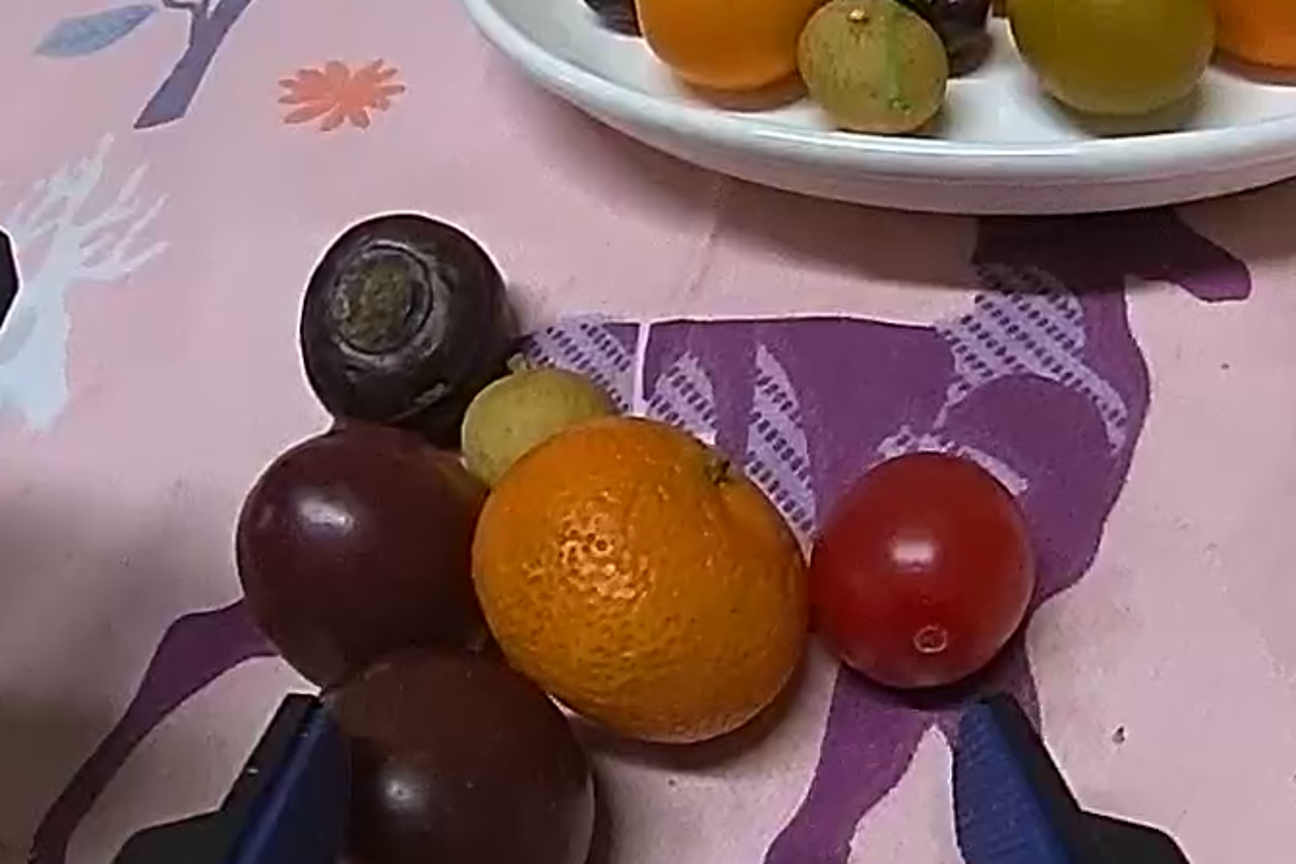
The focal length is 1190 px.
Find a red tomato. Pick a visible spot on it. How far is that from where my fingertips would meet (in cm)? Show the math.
Where the fingertips would meet: pixel (666, 741), depth ≈ 12.9 cm
Red tomato: pixel (921, 567), depth ≈ 14.1 cm
Forward = object depth - fingertip depth = 14.1 - 12.9 = 1.2 cm
Right of the fingertips ≈ 3.1 cm
Down from the fingertips ≈ -1.8 cm
Distance = sqrt(forward^2 + right^2 + down^2) = sqrt(1.2^2 + 3.1^2 + (-1.8)^2) = 3.8 cm
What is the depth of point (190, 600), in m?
0.195
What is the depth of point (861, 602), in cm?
14.3
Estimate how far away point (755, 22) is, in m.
0.216
